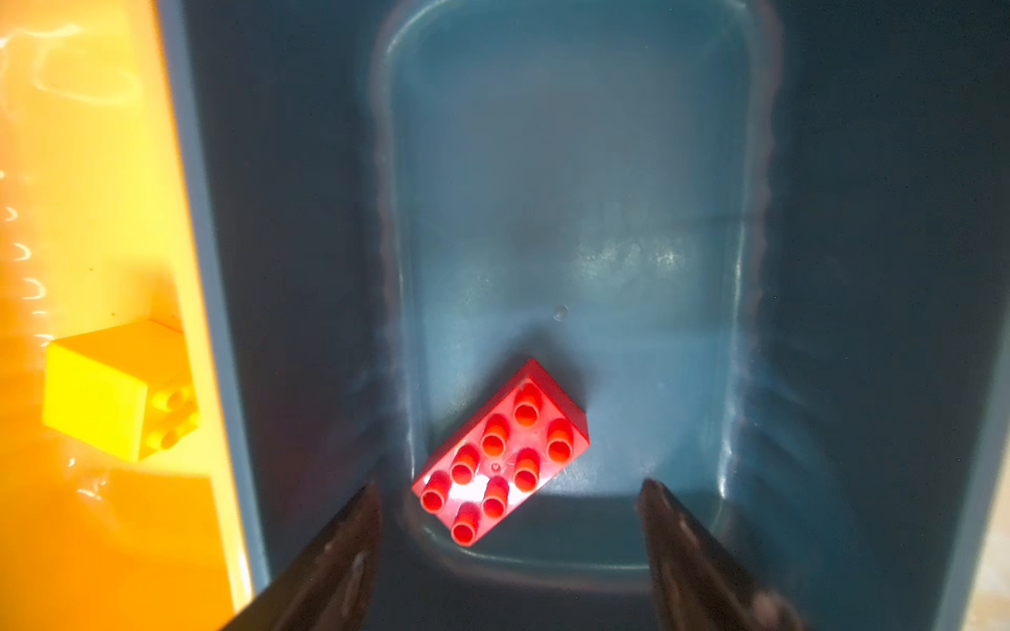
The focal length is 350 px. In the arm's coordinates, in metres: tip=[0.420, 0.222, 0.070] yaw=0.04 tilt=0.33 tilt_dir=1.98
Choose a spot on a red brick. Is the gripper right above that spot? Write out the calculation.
Red brick: at (500, 454)
Where the gripper would land: (517, 439)
Offset right in the image ≈ -0.005 m
Offset up in the image ≈ -0.004 m
Image right, in the arm's axes = (cos(yaw), sin(yaw)) = (cos(0.04), sin(0.04)) = (0.999, 0.040)
Image up, in the arm's axes = (-sin(yaw), cos(yaw)) = (-0.040, 0.999)
Move = offset right × image right + offset up × image up = -0.005 × (0.999, 0.040) + (-0.004) × (-0.040, 0.999) = (-0.005, -0.004) m
Goal = tip + move = (0.420, 0.222) + (-0.005, -0.004) = (0.415, 0.218) m
Length of the move = √((-0.005)² + (-0.004)²) = 0.006 m
Lined up (within 0.02 m)? 0.006 < 0.02, so yes
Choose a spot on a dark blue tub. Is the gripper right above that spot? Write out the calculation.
Dark blue tub: at (574, 191)
Where the gripper would land: (517, 439)
Offset right in the image ≈ 0.018 m
Offset up in the image ≈ 0.081 m
Image right, in the arm's axes = (cos(yaw), sin(yaw)) = (cos(0.04), sin(0.04)) = (0.999, 0.040)
Image up, in the arm's axes = (-sin(yaw), cos(yaw)) = (-0.040, 0.999)
Move = offset right × image right + offset up × image up = 0.018 × (0.999, 0.040) + 0.081 × (-0.040, 0.999) = (0.015, 0.082) m
Goal = tip + move = (0.420, 0.222) + (0.015, 0.082) = (0.435, 0.304) m
Length of the move = √(0.015² + 0.082²) = 0.083 m
Lined up (within 0.02 m)? 0.083 ≥ 0.02, so no
